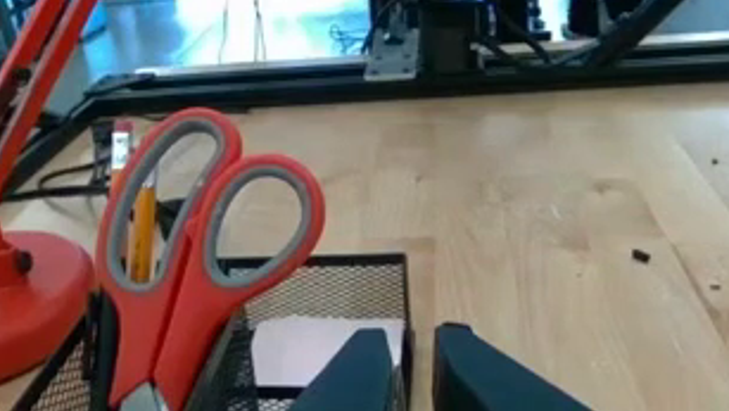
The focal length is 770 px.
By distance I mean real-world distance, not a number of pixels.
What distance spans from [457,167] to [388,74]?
0.199 metres

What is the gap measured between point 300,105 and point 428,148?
7.22 inches

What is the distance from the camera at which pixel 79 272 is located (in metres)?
0.441

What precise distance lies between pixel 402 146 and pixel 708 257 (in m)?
0.268

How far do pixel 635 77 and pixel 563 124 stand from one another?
123mm

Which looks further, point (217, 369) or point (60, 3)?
point (60, 3)

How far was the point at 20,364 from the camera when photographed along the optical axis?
39.4 centimetres

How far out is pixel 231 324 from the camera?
0.856ft

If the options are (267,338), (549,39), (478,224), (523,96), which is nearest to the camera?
(267,338)

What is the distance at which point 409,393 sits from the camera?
1.199 feet

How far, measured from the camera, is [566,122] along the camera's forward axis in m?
0.663

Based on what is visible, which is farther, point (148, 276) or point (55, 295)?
point (55, 295)

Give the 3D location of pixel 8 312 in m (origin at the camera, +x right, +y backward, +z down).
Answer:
(-0.193, -0.405, 0.058)

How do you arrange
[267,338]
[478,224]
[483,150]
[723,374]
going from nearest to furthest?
[723,374], [267,338], [478,224], [483,150]

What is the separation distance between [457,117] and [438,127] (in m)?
0.025

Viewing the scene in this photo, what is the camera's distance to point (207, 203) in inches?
10.06

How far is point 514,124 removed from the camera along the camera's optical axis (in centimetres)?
66.8

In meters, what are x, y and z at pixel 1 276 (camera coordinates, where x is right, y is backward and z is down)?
(-0.204, -0.420, 0.040)

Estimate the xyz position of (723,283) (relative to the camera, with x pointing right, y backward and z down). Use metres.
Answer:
(0.195, -0.425, 0.043)

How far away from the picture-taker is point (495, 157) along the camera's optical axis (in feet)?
1.992

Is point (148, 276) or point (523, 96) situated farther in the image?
point (523, 96)

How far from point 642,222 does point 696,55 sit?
324 mm

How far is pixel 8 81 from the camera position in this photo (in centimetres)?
40.3
